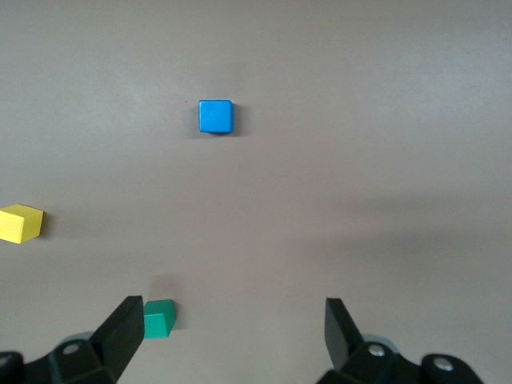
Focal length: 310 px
### Which way should the green cube seen at <158, 318> slide to reach the farther side edge of the photo, left or right?
right

### Suppose the photo fades out column by column, beginning on the right. Is the yellow cube seen at <20, 223> gone before the middle of the picture?
no

### Would the centre of the photo get closer to the yellow cube seen at <20, 223> if the yellow cube seen at <20, 223> were nudged slightly rightward?
yes

### If the photo is rotated 90 degrees clockwise, which ends up farther right: the blue cube seen at <215, 116> or the yellow cube seen at <20, 223>?
the blue cube

